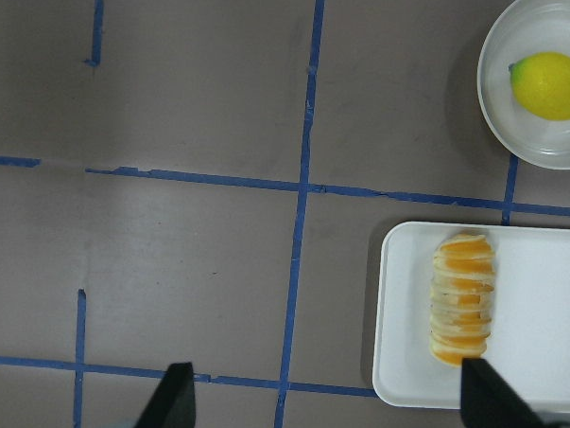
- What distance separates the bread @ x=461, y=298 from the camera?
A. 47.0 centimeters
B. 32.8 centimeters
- A
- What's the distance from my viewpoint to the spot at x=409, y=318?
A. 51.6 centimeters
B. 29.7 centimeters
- A
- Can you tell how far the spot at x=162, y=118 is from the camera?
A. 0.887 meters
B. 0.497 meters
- B
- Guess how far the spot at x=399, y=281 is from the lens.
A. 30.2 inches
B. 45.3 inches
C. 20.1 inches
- C
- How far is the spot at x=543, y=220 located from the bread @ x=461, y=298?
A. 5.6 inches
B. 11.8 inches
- A
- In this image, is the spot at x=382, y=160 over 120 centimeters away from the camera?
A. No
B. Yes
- A
